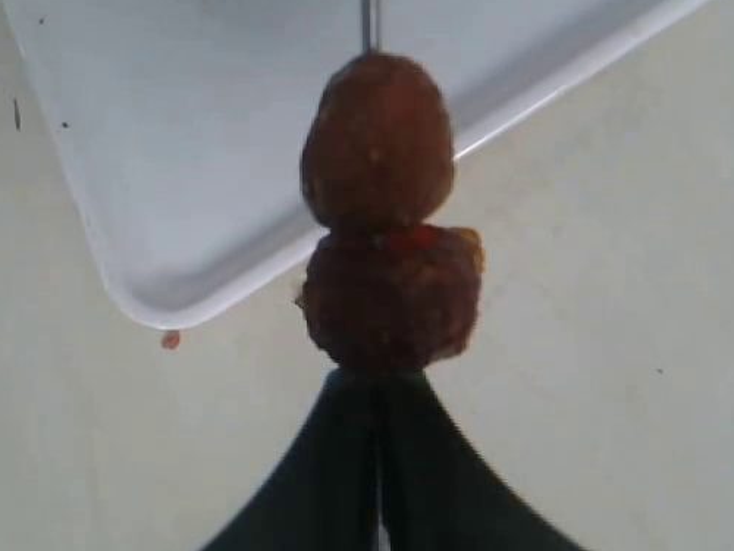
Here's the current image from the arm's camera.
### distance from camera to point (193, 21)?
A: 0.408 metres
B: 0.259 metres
B

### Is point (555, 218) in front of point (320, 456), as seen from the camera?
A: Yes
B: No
B

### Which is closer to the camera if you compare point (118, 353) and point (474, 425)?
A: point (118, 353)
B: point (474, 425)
B

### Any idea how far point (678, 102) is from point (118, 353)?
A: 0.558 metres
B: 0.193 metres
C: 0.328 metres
B

